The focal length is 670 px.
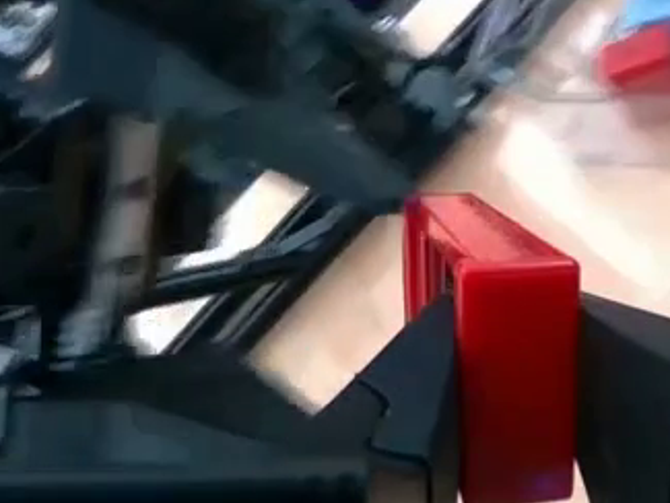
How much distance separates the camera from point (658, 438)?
0.200ft

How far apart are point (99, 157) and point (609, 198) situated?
0.333m

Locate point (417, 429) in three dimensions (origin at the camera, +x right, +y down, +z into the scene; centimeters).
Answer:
(0.8, 1.7, 6.3)

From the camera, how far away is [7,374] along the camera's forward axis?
0.184 meters

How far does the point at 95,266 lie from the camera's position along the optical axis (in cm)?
18.7

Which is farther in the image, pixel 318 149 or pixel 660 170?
pixel 660 170

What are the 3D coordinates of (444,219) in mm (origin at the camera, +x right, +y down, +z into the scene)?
(19, -5, 113)

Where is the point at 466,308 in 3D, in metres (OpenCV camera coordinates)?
(0.017, 0.007, 0.082)

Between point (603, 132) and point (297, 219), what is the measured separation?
0.291 meters

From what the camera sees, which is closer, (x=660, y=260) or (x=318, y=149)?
(x=318, y=149)

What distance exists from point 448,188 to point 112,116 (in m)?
0.382

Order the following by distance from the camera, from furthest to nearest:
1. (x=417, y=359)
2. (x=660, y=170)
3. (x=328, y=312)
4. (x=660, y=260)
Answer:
(x=328, y=312) > (x=660, y=170) > (x=660, y=260) > (x=417, y=359)

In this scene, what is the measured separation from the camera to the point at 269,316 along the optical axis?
1.967 feet

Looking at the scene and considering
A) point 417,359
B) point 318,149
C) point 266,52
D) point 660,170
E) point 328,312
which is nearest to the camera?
point 417,359

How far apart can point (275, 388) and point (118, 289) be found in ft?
0.162

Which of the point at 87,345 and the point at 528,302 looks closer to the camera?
the point at 528,302

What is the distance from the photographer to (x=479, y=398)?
85mm

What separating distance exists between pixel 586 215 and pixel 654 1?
0.143 m

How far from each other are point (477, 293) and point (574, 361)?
0.66 inches

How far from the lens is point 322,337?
550 mm

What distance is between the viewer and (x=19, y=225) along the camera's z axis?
17.5 centimetres

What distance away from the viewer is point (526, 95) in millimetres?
513

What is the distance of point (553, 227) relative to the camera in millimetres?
437
